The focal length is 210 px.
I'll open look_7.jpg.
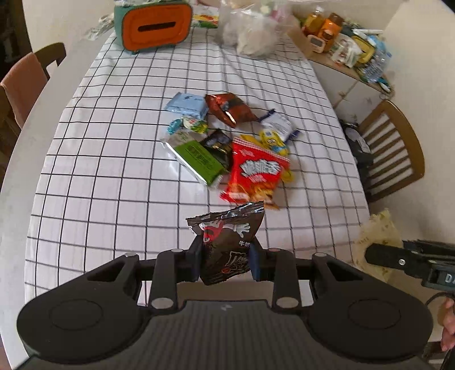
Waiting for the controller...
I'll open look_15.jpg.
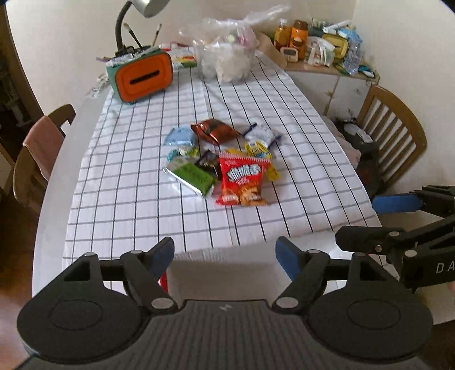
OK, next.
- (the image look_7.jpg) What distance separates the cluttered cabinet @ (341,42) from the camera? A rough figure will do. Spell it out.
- Sixty-two centimetres.
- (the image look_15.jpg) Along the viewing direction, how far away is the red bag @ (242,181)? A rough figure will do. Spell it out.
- Thirty-nine centimetres.
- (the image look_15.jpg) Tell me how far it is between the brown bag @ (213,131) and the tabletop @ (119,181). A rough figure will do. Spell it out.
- Twenty-four centimetres.
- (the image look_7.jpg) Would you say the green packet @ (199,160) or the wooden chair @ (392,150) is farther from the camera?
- The wooden chair.
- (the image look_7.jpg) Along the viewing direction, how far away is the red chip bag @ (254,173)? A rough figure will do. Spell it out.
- Thirty-three centimetres.
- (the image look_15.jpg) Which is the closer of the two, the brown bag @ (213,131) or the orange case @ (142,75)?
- The brown bag.
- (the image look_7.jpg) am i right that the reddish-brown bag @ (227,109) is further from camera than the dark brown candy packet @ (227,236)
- Yes.
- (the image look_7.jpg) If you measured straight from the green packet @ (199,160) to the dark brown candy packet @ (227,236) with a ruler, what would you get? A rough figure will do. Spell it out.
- Twenty-three centimetres.
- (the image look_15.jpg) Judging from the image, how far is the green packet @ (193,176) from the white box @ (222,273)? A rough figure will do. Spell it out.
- Nineteen centimetres.
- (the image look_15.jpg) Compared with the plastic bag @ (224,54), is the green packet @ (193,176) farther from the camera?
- No.
